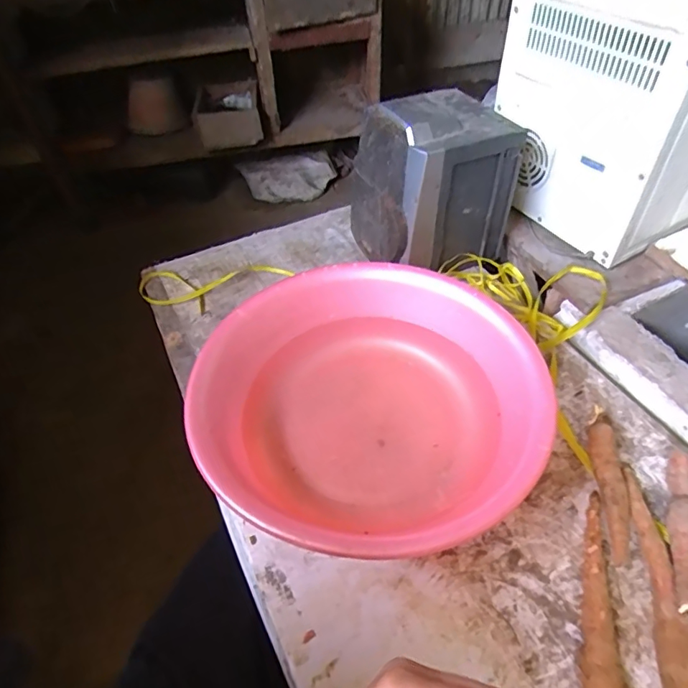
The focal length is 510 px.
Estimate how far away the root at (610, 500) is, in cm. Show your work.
Edge pixels: (595, 420), (627, 563)
Real size: about 17.2 cm
Size in pixels = sqrt((627 - 595)^2 + (563 - 420)^2) = 147 px
Depth = focal length * real size / size in pixels = 510 * 17.2 / 147 = 59.7 cm
